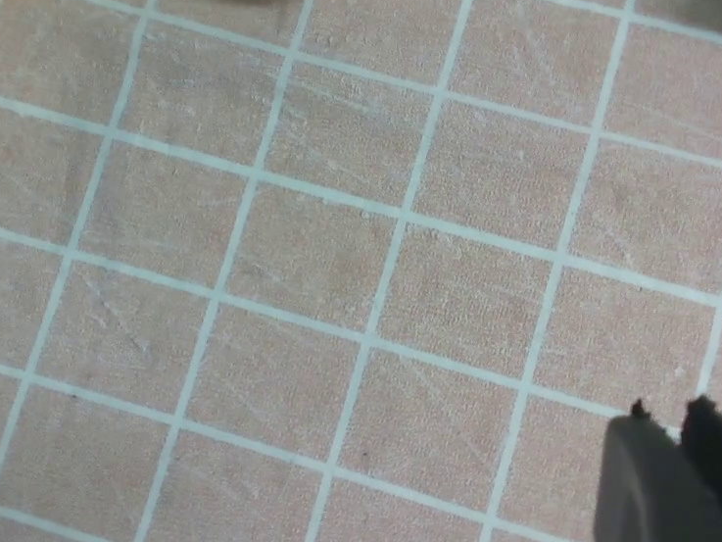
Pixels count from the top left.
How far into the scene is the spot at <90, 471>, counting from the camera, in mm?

263 mm

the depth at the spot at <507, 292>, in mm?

269 mm

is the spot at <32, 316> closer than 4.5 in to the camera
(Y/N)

N

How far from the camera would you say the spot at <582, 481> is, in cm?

26.0 cm

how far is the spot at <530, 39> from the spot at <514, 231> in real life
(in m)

0.061 m

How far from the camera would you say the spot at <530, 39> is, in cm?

28.0 cm

